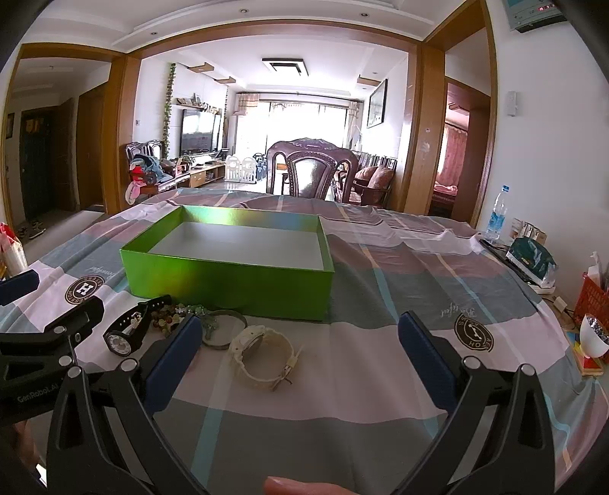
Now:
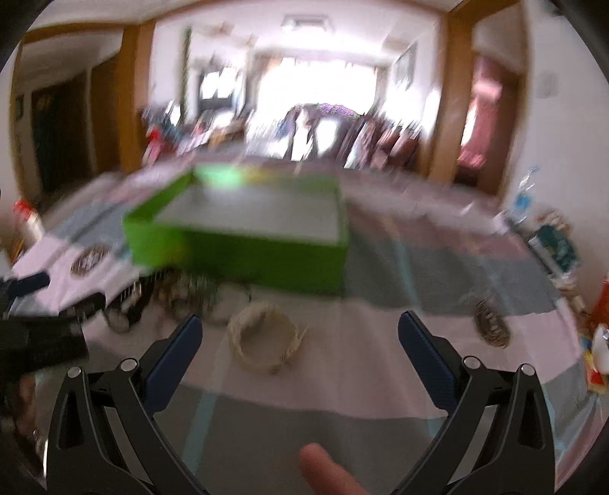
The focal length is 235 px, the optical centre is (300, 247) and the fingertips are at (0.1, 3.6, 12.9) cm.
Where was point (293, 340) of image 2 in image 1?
[289, 357]
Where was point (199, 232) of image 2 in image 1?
[194, 262]
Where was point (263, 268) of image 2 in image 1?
[255, 296]
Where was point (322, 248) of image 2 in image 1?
[310, 274]
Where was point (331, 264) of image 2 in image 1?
[318, 292]
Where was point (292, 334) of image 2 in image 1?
[289, 353]
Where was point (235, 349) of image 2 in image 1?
[238, 366]
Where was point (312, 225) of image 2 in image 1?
[298, 255]
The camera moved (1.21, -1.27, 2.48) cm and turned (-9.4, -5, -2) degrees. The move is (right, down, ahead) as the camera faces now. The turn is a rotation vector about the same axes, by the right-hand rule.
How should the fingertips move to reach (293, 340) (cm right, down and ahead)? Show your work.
Same point in image 1: (289, 357)
Lens distortion: too large to triangulate
Depth ≈ 20.2 cm
Right of the camera ≈ -0.7 cm
Down from the camera ≈ 8.4 cm
Offset = (right, down, depth) − fingertips = (-0.7, 8.4, 20.2) − (0.1, 3.6, 12.9) = (-0.8, 4.8, 7.3) cm
Between the fingers? no
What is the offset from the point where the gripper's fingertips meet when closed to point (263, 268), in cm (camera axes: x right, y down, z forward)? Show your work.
Same point in image 1: (255, 296)
Lens distortion: too large to triangulate
Depth ≈ 25.1 cm
Right of the camera = (x − centre x) × depth ÷ focal length = (263 − 300) × 25.1 ÷ 235 = -4.0 cm
Down from the camera = (y − centre y) × depth ÷ focal length = (268 − 247) × 25.1 ÷ 235 = 2.2 cm
Offset = (right, down, depth) − fingertips = (-4.0, 2.2, 25.1) − (0.1, 3.6, 12.9) = (-4.1, -1.4, 12.2) cm
Between the fingers? no
